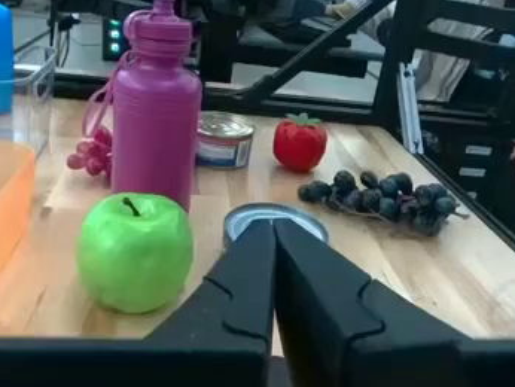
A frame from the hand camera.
Q: For this image, determine the depth of the glossy green apple.
A: About 298 mm.
Q: I'm curious how wide the glossy green apple is.
A: Just about 74 mm.
Q: Give the depth of the purple bottle relative to the camera.
A: It's about 383 mm away.
